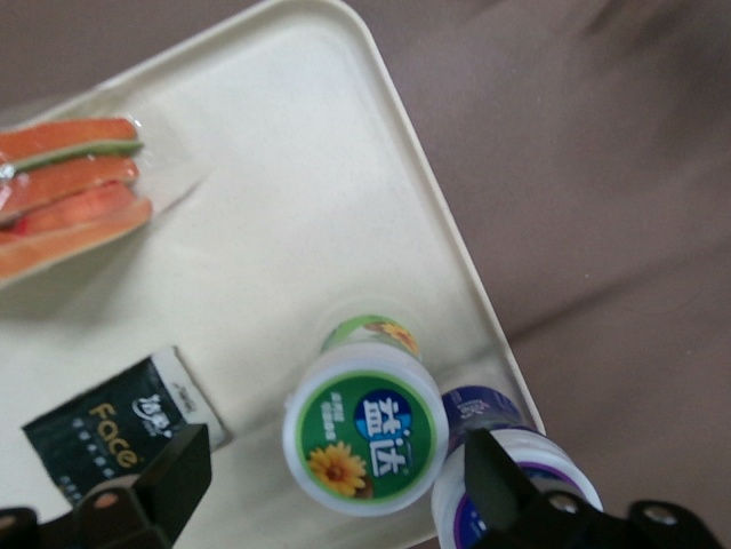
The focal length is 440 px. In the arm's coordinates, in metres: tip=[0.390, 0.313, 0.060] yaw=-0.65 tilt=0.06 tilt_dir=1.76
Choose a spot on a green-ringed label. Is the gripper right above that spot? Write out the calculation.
Green-ringed label: at (367, 429)
Spot straight below the gripper: (342, 426)
Gap right in the picture ≈ 0.010 m
Gap up in the picture ≈ 0.002 m
Picture right, in the arm's axes = (cos(yaw), sin(yaw)) = (cos(-0.65), sin(-0.65)) = (0.796, -0.605)
Picture up, in the arm's axes = (-sin(yaw), cos(yaw)) = (0.605, 0.796)
Move = gap right × picture right + gap up × picture up = 0.010 × (0.796, -0.605) + 0.002 × (0.605, 0.796) = (0.009, -0.004) m
Goal = tip + move = (0.390, 0.313) + (0.009, -0.004) = (0.399, 0.309) m
Length of the move = √(0.009² + (-0.004)²) = 0.010 m
Lined up (within 0.02 m)? 0.010 < 0.02, so yes
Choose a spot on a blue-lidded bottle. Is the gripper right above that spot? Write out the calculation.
Blue-lidded bottle: at (489, 405)
Spot straight below the gripper: (342, 426)
Gap right in the picture ≈ 0.062 m
Gap up in the picture ≈ -0.013 m (measured parallel to the ground, though from here the point appears above the landing spot)
Picture right, in the arm's axes = (cos(yaw), sin(yaw)) = (cos(-0.65), sin(-0.65)) = (0.796, -0.605)
Picture up, in the arm's axes = (-sin(yaw), cos(yaw)) = (0.605, 0.796)
Move = gap right × picture right + gap up × picture up = 0.062 × (0.796, -0.605) + (-0.013) × (0.605, 0.796) = (0.041, -0.048) m
Goal = tip + move = (0.390, 0.313) + (0.041, -0.048) = (0.431, 0.265) m
Length of the move = √(0.041² + (-0.048)²) = 0.063 m
Lined up (within 0.02 m)? 0.063 ≥ 0.02, so no
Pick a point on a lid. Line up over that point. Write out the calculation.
Lid: at (562, 462)
Spot straight below the gripper: (342, 426)
Gap right in the picture ≈ 0.074 m
Gap up in the picture ≈ -0.010 m
Picture right, in the arm's axes = (cos(yaw), sin(yaw)) = (cos(-0.65), sin(-0.65)) = (0.796, -0.605)
Picture up, in the arm's axes = (-sin(yaw), cos(yaw)) = (0.605, 0.796)
Move = gap right × picture right + gap up × picture up = 0.074 × (0.796, -0.605) + (-0.010) × (0.605, 0.796) = (0.053, -0.053) m
Goal = tip + move = (0.390, 0.313) + (0.053, -0.053) = (0.443, 0.260) m
Length of the move = √(0.053² + (-0.053)²) = 0.075 m
Lined up already (within 0.02 m)? 0.075 ≥ 0.02, so no
